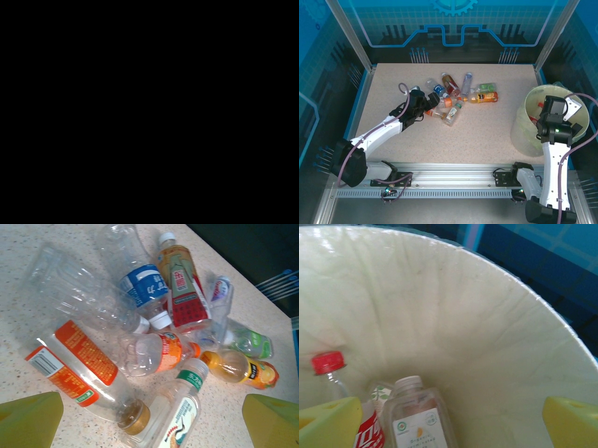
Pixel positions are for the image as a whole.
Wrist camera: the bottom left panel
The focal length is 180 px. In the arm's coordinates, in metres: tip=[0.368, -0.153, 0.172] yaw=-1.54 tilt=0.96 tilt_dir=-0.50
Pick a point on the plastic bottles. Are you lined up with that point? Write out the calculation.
Plastic bottles: pixel (154, 352)
Where the gripper would land if lowered straight down: (88, 398)
Error right in the image ≈ 0.073 m
Error up in the image ≈ 0.055 m
Image right, in the arm's axes = (cos(yaw), sin(yaw)) = (cos(-1.54), sin(-1.54)) = (0.031, -1.000)
Image up, in the arm's axes = (-sin(yaw), cos(yaw)) = (1.000, 0.031)
Move = error right × image right + error up × image up = 0.073 × (0.031, -1.000) + 0.055 × (1.000, 0.031) = (0.057, -0.071) m
Target = tip + move = (0.368, -0.153) + (0.057, -0.071) = (0.425, -0.224) m
Distance to move = √(0.057² + (-0.071)²) = 0.091 m
Lined up (within 0.02 m)? 0.091 ≥ 0.02, so no
